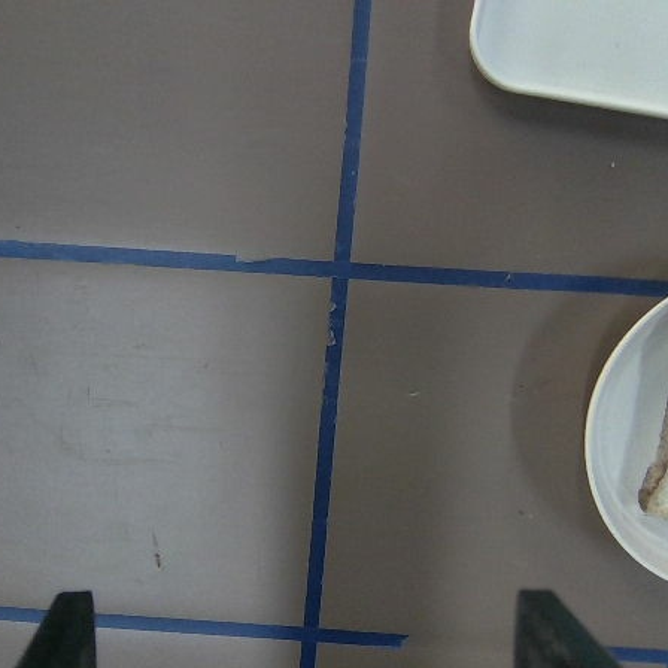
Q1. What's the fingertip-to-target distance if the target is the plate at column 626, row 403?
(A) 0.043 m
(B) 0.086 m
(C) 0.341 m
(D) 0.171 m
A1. C

